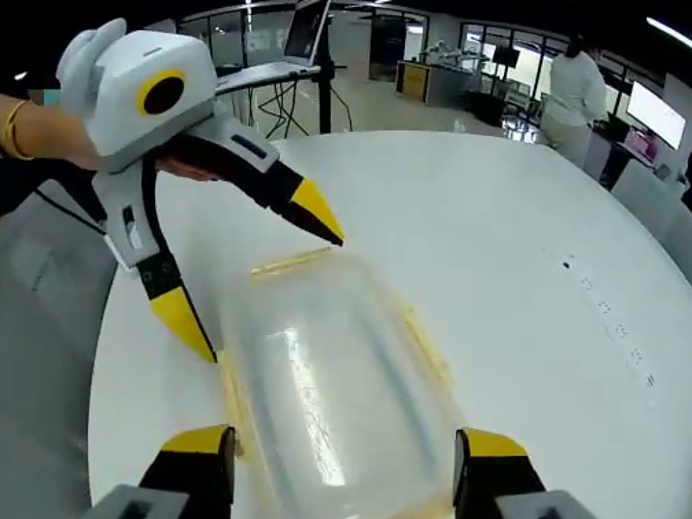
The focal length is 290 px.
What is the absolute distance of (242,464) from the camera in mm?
152

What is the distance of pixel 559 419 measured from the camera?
0.175m

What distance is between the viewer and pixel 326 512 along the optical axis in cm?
12.7

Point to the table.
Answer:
[518,256]

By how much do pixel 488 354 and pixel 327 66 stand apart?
811 millimetres

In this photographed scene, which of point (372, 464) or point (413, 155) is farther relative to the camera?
point (413, 155)

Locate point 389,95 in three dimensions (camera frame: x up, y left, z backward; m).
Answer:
(2.675, -0.695, -4.122)

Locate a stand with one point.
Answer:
[326, 66]

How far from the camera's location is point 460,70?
11.568ft

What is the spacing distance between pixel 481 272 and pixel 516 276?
0.051m

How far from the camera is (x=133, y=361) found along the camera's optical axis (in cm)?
20.1

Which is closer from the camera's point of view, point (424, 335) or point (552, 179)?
point (424, 335)

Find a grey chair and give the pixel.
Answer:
(24,352)

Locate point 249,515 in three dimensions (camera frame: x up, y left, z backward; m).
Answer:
(-0.164, 0.063, -0.125)

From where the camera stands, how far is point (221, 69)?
2.288 feet

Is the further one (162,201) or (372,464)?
(162,201)

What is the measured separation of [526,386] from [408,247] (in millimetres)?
195

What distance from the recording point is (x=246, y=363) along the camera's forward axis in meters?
0.214

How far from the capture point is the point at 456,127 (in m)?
3.032

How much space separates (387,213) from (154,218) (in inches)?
11.27
